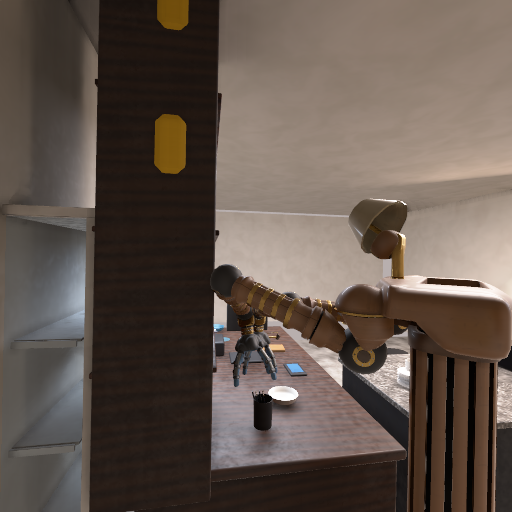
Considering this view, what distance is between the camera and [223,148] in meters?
3.093

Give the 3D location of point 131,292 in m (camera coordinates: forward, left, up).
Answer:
(0.944, 0.422, -0.124)

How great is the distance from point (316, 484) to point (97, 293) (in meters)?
1.230

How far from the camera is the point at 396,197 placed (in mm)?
5386

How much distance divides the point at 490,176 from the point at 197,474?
4.974m

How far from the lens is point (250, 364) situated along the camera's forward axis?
2.262 metres

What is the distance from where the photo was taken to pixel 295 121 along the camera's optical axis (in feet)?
8.035

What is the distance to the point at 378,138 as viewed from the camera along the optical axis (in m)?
2.764

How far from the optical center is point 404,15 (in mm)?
1365

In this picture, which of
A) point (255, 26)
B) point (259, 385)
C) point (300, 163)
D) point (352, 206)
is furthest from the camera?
point (352, 206)

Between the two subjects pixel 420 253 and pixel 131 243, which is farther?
pixel 420 253

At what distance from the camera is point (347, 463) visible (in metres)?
1.232

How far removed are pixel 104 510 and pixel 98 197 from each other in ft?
3.424

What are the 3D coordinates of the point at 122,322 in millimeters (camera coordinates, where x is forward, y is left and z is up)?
(939, 450, -224)

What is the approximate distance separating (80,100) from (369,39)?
1.583 metres

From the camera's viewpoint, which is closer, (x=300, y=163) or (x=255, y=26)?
(x=255, y=26)

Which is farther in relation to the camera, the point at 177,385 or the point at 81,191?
the point at 81,191

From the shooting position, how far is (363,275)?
330.00 inches

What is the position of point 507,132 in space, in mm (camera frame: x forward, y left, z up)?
(2585, -2333, 1146)

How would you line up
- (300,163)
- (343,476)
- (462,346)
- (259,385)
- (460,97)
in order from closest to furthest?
(462,346), (343,476), (259,385), (460,97), (300,163)

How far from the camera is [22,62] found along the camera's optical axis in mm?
1010

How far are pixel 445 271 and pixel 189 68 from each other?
6.537m

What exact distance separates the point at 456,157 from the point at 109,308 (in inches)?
152.46
